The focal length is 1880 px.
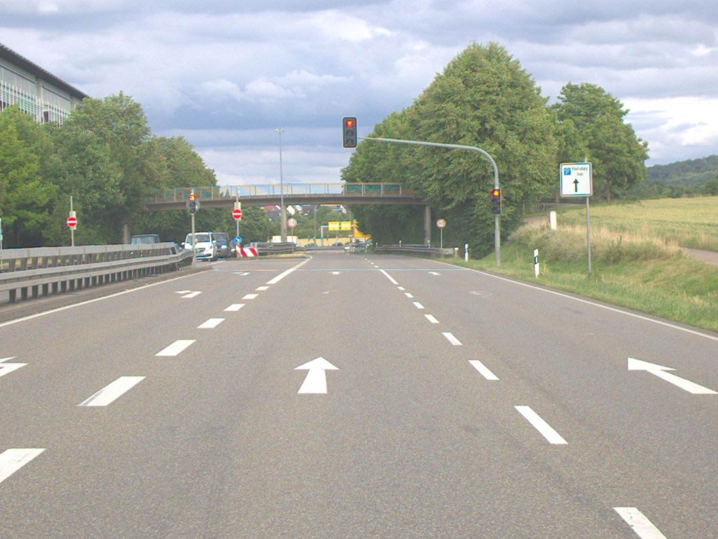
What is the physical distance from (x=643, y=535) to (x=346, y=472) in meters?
2.82

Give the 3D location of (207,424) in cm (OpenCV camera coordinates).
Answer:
(-117, 119, 1448)

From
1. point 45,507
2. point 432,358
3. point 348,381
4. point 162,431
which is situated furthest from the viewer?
point 432,358

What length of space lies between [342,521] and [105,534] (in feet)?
4.15

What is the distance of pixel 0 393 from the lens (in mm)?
17187

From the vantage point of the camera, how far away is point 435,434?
13861mm

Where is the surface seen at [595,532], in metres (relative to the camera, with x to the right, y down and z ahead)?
(1.18, 1.30, 9.40)

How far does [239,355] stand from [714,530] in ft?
43.6

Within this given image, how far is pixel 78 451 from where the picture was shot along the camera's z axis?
12818 millimetres

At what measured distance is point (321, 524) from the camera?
31.4 feet

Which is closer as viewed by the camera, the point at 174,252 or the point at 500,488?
the point at 500,488

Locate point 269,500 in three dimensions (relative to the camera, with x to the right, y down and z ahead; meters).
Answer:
(-0.50, 1.28, 10.49)

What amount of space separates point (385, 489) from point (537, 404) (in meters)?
5.66

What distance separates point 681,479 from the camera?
453 inches

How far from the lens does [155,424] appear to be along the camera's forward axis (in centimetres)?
1447

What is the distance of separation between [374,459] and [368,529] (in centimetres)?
289

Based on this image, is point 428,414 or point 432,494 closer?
point 432,494

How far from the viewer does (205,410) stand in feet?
51.0

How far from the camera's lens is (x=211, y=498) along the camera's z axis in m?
10.4

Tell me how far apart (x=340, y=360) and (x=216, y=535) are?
12.2m

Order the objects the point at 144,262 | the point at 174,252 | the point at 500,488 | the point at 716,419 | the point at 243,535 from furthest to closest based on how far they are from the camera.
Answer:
the point at 174,252, the point at 144,262, the point at 716,419, the point at 500,488, the point at 243,535

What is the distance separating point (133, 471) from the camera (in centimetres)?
1162
